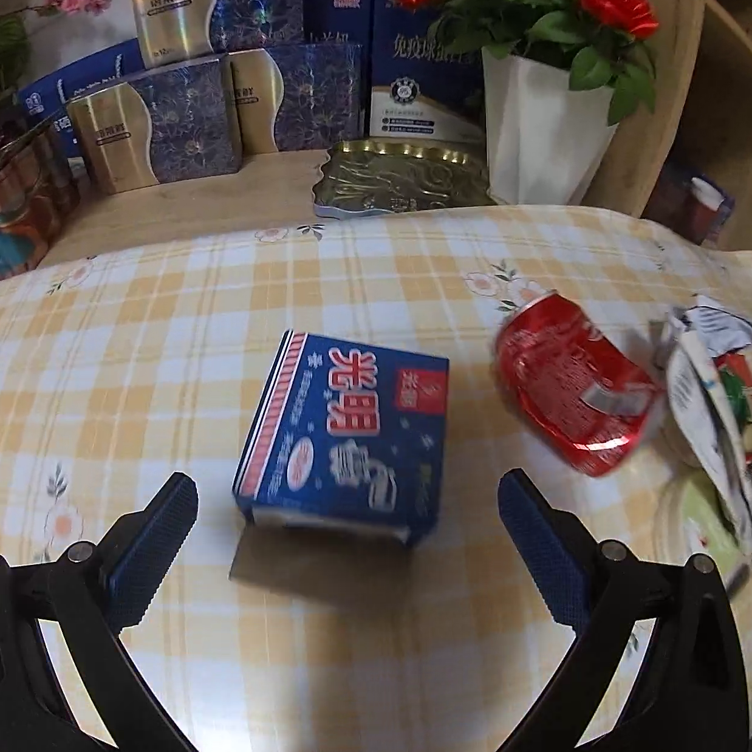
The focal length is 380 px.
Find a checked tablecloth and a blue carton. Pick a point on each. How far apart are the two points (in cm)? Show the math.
Checked tablecloth: pixel (135, 339), depth ≈ 22.8 cm
Blue carton: pixel (348, 437), depth ≈ 15.0 cm
Difference across the image ≈ 15.2 cm
Depth difference = 22.8 − 15.0 = 7.8 cm
Straight-line distance = √(difference across the image² + depth difference²) = √(15.2² + 7.8²) = 17.1 cm
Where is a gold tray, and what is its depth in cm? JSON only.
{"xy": [403, 175], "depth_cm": 42.4}
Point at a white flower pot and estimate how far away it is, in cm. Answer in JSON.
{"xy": [542, 133], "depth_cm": 28.7}
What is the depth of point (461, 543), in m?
0.158
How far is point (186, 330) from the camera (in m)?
0.232
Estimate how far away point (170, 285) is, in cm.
25.9
